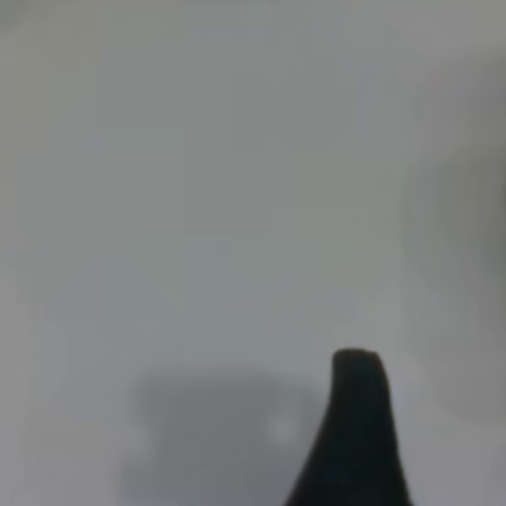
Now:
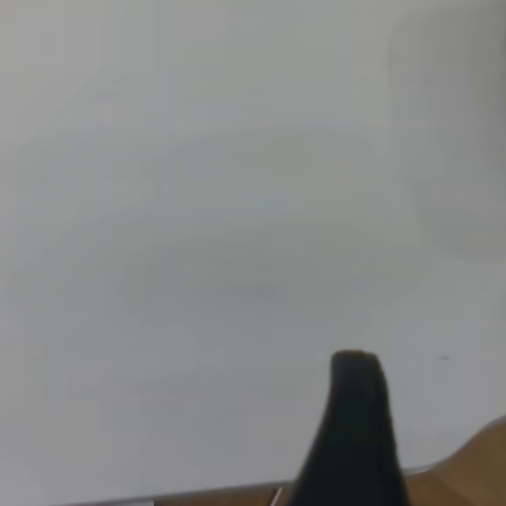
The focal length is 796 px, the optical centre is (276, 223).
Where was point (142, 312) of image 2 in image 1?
[197, 487]
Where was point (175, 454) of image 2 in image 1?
out of view
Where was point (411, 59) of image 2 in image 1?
[417, 218]
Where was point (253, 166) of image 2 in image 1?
[281, 339]
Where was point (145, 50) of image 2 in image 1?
[173, 222]
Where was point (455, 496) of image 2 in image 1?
hidden
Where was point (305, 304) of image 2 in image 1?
hidden
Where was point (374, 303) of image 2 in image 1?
hidden
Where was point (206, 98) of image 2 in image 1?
[233, 271]
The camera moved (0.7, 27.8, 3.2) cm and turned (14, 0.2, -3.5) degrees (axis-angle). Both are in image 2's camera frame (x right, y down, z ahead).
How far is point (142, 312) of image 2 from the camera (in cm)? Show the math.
In image 1: (197, 487)
Lens distortion: small
With the camera's turn undone = (197, 487) rotated by (-14, -0.2, 3.5) degrees = (160, 721)
Parallax in y = 721 - 312 = 409 px
Pixels from centre = 721 - 223 = 498 px
Depth = (focal length * move down - pixels from centre * move ahead) / parallax = (796 * 27.8 - 498 * 3.2) / 409 = (22128.8 - 1593.6) / 409 = 20535.2 / 409 = 50.2 cm
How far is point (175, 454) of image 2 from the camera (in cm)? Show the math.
In image 1: out of view, so can't triangulate
Depth: about 46.7 cm
